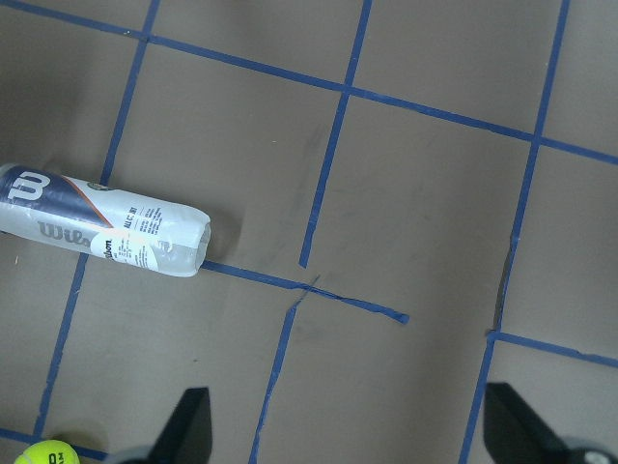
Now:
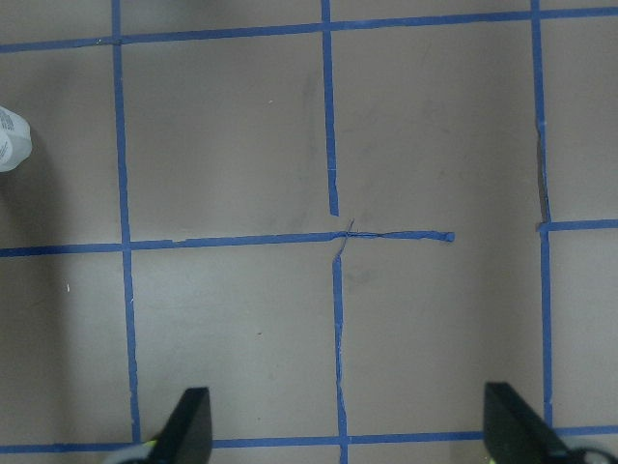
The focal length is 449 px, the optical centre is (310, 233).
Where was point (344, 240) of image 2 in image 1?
[304, 292]
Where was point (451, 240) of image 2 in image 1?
[404, 322]
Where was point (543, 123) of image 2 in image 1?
[517, 238]
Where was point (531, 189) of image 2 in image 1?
[490, 296]
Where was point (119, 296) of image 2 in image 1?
[66, 283]
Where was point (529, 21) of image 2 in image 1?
[529, 143]
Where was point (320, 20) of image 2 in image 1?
[342, 82]
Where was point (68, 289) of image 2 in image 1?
[16, 261]
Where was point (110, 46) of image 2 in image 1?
[136, 41]
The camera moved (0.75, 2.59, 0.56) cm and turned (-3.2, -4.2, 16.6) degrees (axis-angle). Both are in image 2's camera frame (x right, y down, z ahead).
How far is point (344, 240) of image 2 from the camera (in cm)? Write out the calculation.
In image 1: (304, 292)
Lens distortion: small
Without the rotation = (304, 292) rotated by (3.2, 4.2, -16.6) degrees = (350, 262)
Shift in y = 262 - 240 = 22 px
Pixels from centre = 262 - 233 = 29 px
Depth = (focal length * move down - pixels from centre * move ahead) / shift = (449 * 2.59 - 29 * 0.56) / 22 = (1162.91 - 16.24) / 22 = 1146.67 / 22 = 52.1 cm
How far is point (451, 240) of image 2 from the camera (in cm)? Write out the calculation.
In image 1: (404, 322)
Lens distortion: small
Without the rotation = (404, 322) rotated by (3.2, 4.2, -16.6) degrees = (456, 262)
Shift in y = 262 - 240 = 22 px
Pixels from centre = 262 - 233 = 29 px
Depth = (focal length * move down - pixels from centre * move ahead) / shift = (449 * 2.59 - 29 * 0.56) / 22 = (1162.91 - 16.24) / 22 = 1146.67 / 22 = 52.1 cm
